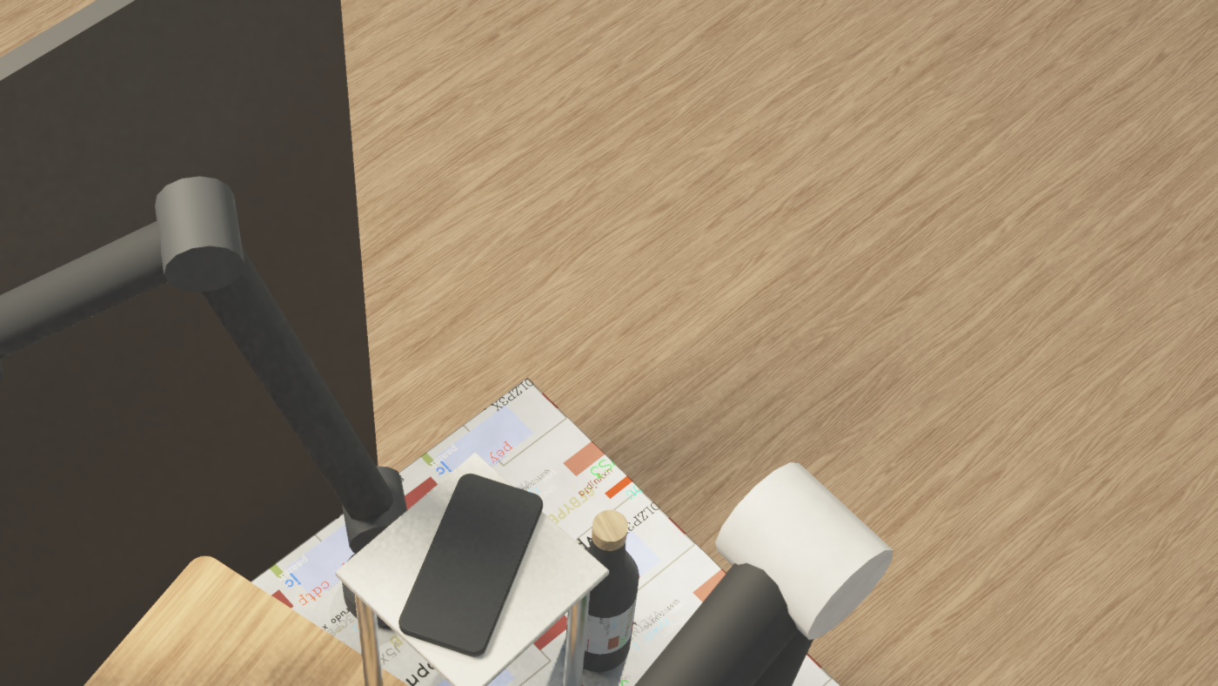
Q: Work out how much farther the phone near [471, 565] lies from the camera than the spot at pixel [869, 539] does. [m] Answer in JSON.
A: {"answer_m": 0.45}
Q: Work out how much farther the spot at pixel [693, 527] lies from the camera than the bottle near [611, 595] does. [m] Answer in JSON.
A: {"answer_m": 1.03}
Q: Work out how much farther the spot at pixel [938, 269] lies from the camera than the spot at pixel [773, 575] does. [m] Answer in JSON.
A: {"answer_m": 1.87}
